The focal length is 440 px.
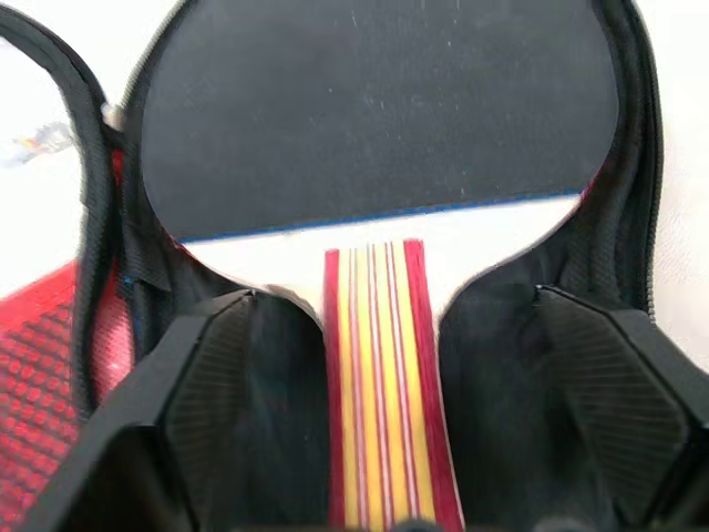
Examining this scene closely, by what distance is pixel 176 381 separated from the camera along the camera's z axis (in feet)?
0.213

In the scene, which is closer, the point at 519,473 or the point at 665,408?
the point at 665,408

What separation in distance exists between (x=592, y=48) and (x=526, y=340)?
10.6 centimetres

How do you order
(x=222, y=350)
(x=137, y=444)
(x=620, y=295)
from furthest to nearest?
(x=620, y=295) → (x=222, y=350) → (x=137, y=444)

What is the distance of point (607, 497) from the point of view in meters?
0.088

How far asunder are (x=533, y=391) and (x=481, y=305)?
23mm

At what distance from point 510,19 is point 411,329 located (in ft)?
0.380

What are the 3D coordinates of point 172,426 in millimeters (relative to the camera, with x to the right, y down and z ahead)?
(-25, 23, 62)

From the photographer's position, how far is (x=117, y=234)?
0.144 meters

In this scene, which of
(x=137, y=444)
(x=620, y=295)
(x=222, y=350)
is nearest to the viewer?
(x=137, y=444)

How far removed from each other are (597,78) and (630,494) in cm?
12.4

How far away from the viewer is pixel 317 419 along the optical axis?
0.331 ft

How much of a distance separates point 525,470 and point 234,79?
0.158 meters

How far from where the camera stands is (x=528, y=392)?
10.0 centimetres

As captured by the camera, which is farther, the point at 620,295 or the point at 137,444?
the point at 620,295

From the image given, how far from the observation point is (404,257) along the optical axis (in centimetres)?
11.4

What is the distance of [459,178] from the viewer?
12.4 cm

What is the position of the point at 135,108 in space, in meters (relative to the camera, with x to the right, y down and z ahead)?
(-0.082, -0.060, 0.165)

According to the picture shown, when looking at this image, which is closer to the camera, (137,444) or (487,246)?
(137,444)

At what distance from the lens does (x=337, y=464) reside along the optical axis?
92 mm

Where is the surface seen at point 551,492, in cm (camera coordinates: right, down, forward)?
(4.3, 4.8, 9.2)

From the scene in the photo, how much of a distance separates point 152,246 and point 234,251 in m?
0.036

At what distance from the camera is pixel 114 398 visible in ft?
0.205
